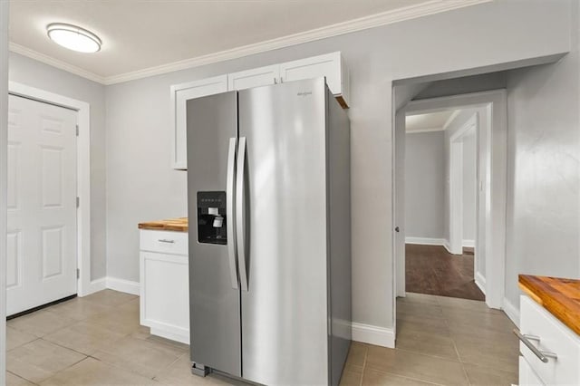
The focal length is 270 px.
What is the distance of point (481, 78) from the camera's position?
8.71ft

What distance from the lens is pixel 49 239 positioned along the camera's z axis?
2863 millimetres

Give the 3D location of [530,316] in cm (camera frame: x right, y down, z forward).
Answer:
(72, 37, 80)

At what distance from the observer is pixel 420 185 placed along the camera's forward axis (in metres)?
6.29

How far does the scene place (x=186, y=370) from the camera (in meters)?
1.84

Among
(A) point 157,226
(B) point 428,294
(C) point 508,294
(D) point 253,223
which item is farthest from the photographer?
(B) point 428,294

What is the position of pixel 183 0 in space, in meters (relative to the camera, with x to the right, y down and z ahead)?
(-0.77, -1.39, 1.94)

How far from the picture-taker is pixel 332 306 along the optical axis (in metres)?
1.54

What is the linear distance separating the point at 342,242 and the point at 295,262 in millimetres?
466

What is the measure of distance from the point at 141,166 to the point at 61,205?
0.92 metres

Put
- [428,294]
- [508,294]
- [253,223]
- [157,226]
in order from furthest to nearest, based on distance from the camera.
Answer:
[428,294]
[508,294]
[157,226]
[253,223]

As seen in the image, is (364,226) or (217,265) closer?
(217,265)

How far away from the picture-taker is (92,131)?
324 cm

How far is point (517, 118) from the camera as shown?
2.36m

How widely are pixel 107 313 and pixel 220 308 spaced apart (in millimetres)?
1775

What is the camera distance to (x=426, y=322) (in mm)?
2492

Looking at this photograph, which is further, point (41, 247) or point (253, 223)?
point (41, 247)

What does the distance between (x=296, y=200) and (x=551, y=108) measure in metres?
1.95

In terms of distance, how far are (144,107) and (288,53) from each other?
1.85m

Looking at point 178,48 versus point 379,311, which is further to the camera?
point 178,48

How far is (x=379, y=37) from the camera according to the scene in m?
2.16

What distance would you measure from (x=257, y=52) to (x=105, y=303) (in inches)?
122

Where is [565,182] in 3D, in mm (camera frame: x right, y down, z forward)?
(1760, -67, 1721)
